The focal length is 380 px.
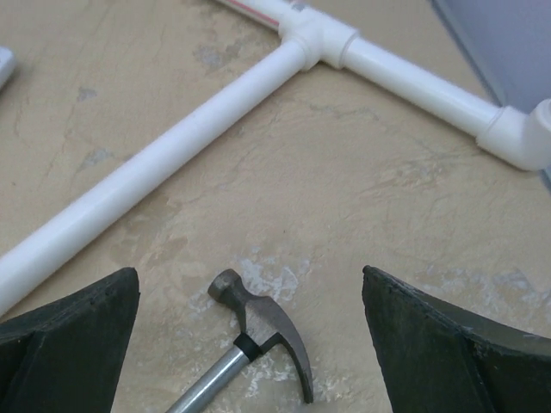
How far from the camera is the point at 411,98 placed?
0.31 m

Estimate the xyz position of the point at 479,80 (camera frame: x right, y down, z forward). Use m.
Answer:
(0.183, -0.114, 0.347)

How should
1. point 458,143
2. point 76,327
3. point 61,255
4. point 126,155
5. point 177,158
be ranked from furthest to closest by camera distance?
point 458,143
point 126,155
point 177,158
point 61,255
point 76,327

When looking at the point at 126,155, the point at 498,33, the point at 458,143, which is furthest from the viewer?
the point at 498,33

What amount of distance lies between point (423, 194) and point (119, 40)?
301 millimetres

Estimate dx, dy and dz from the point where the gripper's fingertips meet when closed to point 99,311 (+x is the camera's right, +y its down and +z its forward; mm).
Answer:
(-41, 2, -42)

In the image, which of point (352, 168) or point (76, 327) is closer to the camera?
point (76, 327)

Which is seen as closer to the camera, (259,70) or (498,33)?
(259,70)

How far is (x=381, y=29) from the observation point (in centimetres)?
37.6

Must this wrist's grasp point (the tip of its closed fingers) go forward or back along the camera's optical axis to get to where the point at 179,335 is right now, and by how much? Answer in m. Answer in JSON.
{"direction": "forward", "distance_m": 0.064}

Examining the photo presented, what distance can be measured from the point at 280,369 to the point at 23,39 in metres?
0.37

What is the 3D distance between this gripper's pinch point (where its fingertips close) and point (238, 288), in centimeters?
6.8

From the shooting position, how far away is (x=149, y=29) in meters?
0.35

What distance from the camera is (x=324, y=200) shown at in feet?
0.88

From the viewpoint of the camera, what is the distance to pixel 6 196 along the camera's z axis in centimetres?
25.0

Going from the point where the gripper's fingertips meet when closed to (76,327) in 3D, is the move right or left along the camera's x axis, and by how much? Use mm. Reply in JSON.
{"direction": "left", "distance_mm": 40}

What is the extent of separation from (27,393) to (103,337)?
37mm

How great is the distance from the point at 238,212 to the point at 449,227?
5.75 inches

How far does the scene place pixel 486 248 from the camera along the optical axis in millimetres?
256

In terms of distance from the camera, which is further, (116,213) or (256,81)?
(256,81)

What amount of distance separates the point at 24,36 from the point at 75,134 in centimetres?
14.4

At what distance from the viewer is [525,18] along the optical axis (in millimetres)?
347

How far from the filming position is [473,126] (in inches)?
11.31

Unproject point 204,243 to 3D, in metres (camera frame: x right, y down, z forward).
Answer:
(-0.047, 0.025, 0.242)

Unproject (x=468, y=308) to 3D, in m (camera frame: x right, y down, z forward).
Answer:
(0.118, 0.063, 0.234)

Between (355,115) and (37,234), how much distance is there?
0.805 feet

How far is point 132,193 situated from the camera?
0.23 metres
